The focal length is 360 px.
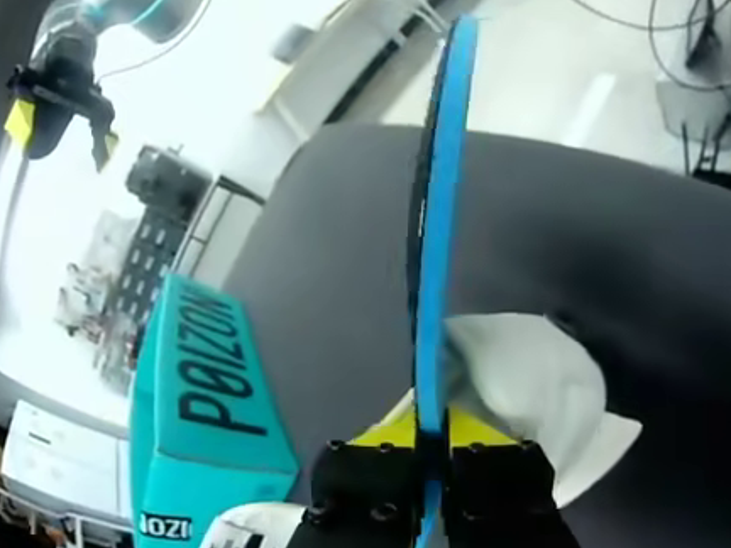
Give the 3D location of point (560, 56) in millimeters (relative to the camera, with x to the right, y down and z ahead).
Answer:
(907, -1093, 1329)

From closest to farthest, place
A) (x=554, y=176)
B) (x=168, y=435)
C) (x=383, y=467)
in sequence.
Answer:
(x=383, y=467) < (x=554, y=176) < (x=168, y=435)

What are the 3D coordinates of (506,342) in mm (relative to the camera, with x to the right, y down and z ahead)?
(47, 24, 113)

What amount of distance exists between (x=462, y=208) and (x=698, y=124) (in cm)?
81.2

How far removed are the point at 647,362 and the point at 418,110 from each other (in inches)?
85.58

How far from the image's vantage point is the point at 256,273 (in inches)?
25.75

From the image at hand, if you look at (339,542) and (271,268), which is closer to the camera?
(339,542)

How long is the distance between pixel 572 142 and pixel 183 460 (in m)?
1.415

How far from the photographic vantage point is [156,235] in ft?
7.567

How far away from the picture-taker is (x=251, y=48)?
2.379 meters

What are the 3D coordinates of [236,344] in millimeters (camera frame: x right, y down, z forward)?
(-196, 102, 503)

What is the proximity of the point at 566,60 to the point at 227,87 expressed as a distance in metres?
2.412

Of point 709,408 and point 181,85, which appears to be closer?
point 709,408

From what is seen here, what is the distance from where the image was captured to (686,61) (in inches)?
19.18

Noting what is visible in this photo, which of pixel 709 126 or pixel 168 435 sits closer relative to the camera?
pixel 168 435

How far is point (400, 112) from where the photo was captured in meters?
2.199

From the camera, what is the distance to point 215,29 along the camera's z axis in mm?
2196

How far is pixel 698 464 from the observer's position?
0.100 m

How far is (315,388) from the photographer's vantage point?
1.213 ft

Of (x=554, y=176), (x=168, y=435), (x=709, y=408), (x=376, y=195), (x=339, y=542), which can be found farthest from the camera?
(x=376, y=195)

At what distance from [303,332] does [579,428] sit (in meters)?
0.364

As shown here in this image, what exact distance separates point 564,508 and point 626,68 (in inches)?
63.42

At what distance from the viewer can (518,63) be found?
5.082ft
